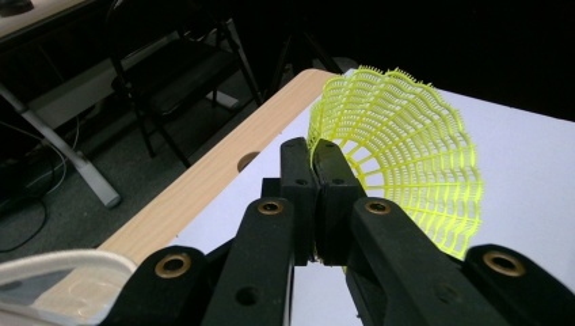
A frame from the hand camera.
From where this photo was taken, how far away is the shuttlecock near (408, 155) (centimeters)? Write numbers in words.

Sixteen centimetres

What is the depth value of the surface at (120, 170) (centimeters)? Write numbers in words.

One hundred forty-five centimetres

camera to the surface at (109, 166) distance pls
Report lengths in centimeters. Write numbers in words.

One hundred forty-eight centimetres

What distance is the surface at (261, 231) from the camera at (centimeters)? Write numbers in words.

Seven centimetres

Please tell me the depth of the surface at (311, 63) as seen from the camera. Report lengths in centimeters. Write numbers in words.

One hundred fifty-one centimetres

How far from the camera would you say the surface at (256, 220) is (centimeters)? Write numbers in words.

Seven centimetres

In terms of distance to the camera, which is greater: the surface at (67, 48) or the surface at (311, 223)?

The surface at (67, 48)

